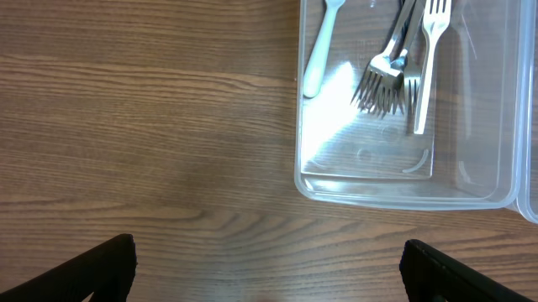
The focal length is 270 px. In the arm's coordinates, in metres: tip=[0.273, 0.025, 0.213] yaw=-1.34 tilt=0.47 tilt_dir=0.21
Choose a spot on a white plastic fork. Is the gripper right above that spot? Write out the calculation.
White plastic fork: pixel (435, 19)
Spot straight below the gripper: (266, 184)
Offset right in the image ≈ 0.188 m
Offset up in the image ≈ 0.190 m
Image right, in the arm's axes = (cos(yaw), sin(yaw)) = (cos(-1.34), sin(-1.34)) = (0.229, -0.973)
Image up, in the arm's axes = (-sin(yaw), cos(yaw)) = (0.973, 0.229)
Move = offset right · image right + offset up · image up = 0.188 · (0.229, -0.973) + 0.190 · (0.973, 0.229) = (0.228, -0.139) m
Goal = tip + move = (0.273, 0.025) + (0.228, -0.139) = (0.501, -0.114) m
Distance to move = √(0.228² + (-0.139)²) = 0.267 m
Lined up (within 0.02 m)? 0.267 ≥ 0.02, so no
